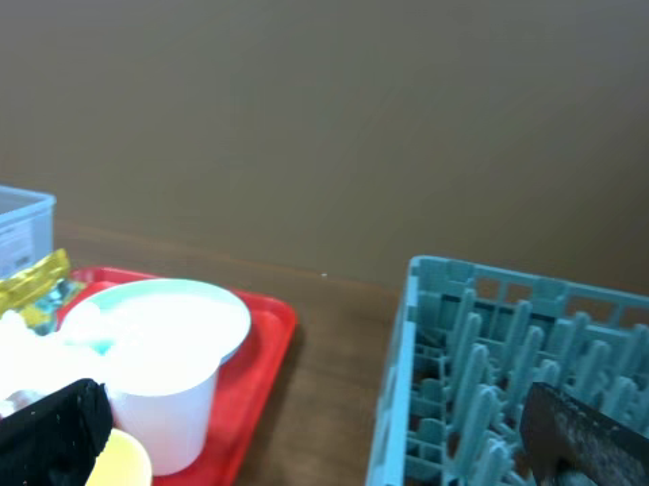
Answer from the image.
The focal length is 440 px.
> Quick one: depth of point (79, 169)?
around 69.9cm
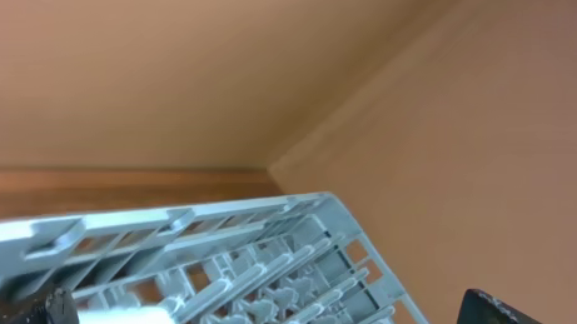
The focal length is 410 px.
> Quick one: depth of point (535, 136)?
around 55.6cm
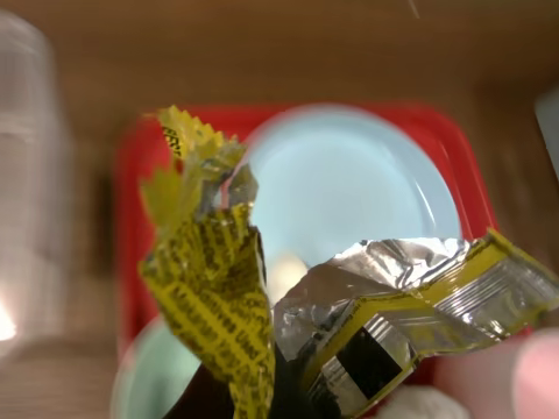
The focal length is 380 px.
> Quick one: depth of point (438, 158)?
around 35.8cm
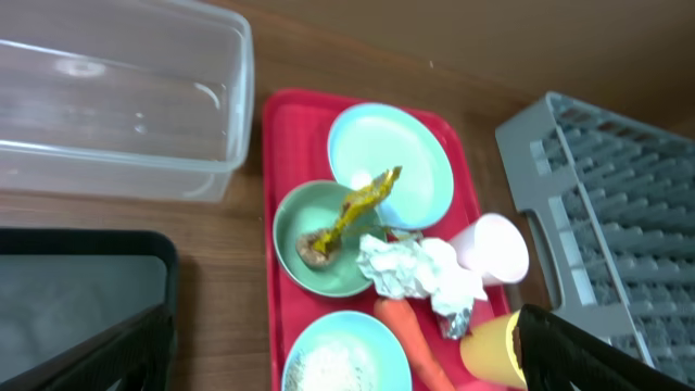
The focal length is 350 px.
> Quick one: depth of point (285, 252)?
around 36.4cm
